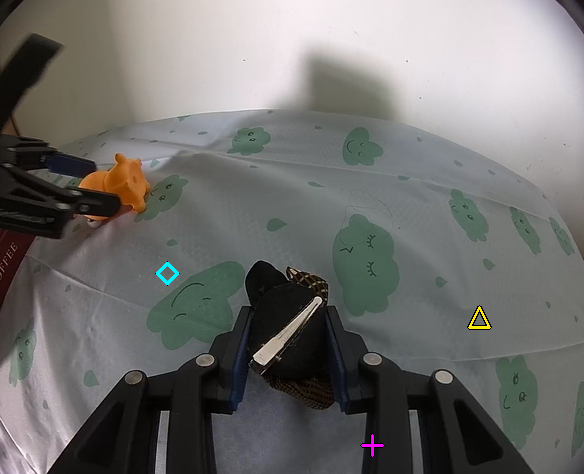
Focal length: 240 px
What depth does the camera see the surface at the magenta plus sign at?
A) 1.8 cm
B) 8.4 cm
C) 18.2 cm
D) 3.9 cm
D
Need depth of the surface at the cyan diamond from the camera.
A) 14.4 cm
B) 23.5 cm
A
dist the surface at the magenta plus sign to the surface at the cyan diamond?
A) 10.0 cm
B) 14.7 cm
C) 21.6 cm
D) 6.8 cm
B
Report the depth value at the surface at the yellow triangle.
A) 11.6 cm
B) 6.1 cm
A
